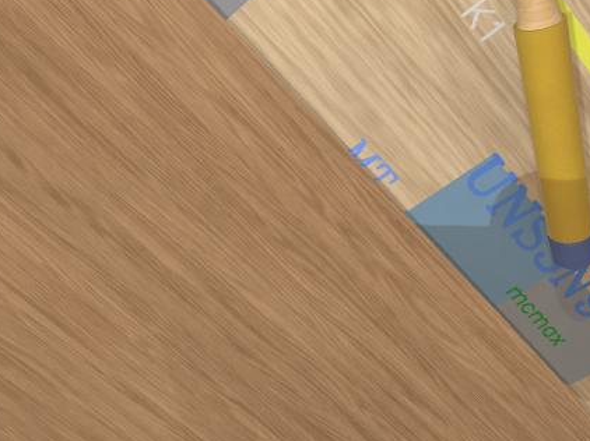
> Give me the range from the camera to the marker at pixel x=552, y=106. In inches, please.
7.4
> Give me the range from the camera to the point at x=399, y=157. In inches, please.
8.5
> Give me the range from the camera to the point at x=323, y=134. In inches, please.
38.4
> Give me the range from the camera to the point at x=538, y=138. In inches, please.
7.7
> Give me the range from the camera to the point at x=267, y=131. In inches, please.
38.6
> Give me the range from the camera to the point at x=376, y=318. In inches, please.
44.6
